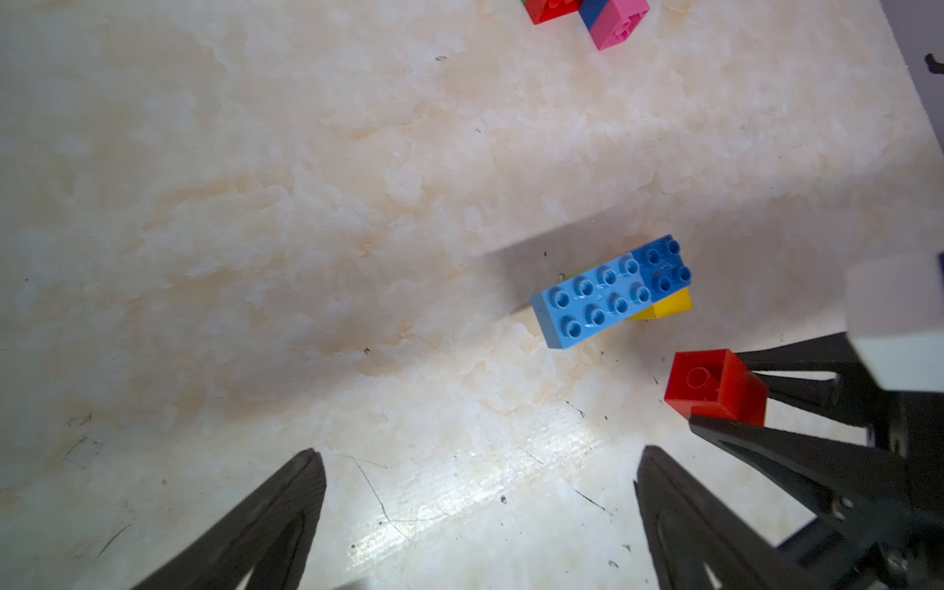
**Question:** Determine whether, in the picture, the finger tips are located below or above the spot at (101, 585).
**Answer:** above

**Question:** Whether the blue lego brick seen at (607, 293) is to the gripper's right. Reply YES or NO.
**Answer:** YES

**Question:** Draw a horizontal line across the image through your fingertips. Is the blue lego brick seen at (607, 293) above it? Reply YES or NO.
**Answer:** YES

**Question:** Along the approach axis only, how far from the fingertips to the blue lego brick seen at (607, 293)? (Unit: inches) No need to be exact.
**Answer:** 4

